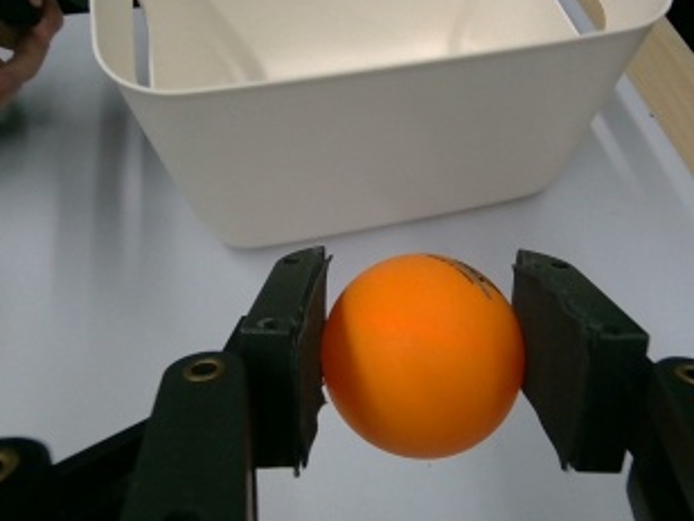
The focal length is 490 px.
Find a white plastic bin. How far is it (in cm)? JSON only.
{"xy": [352, 104], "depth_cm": 21.1}
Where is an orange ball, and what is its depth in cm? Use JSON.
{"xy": [422, 346], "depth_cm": 7.3}
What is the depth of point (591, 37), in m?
0.21
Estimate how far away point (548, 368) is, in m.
0.08
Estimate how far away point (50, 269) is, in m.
0.31
